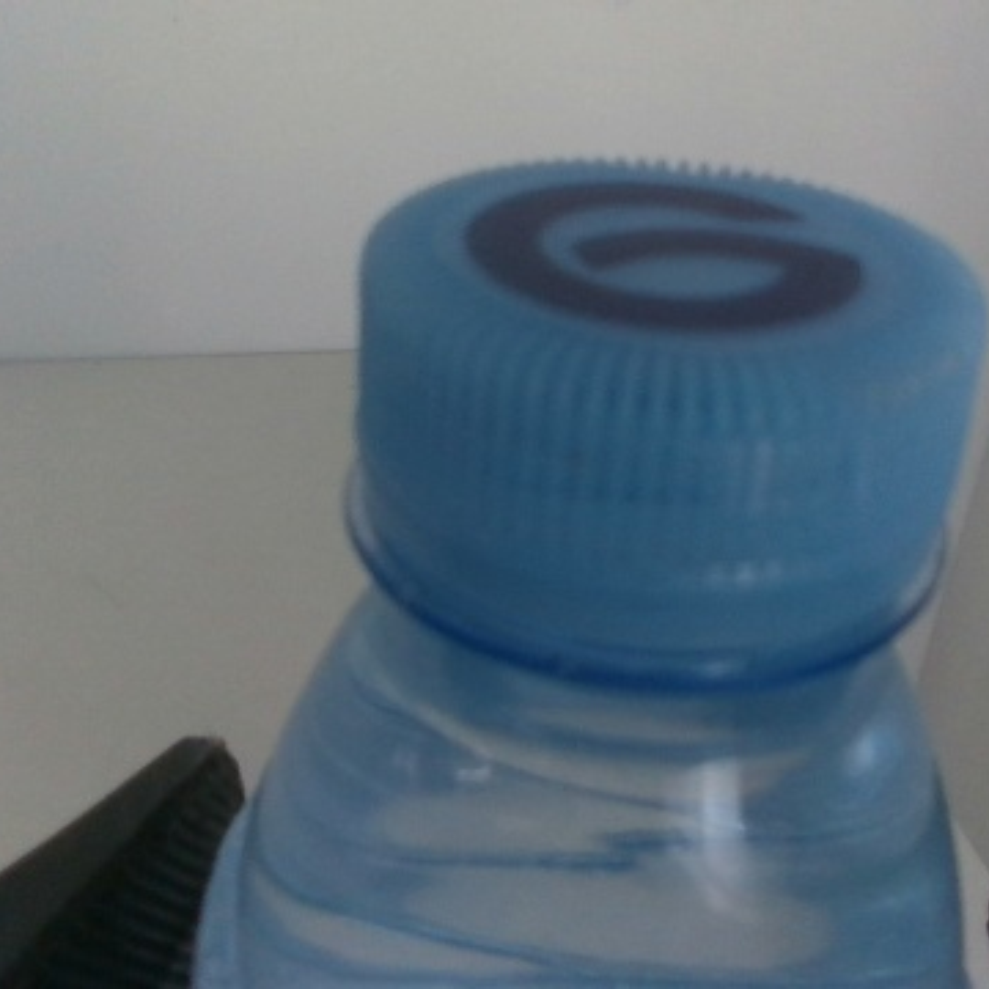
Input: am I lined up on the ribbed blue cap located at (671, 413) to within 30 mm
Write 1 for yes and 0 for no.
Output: 0
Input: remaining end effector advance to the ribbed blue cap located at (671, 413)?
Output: Around 281 mm.
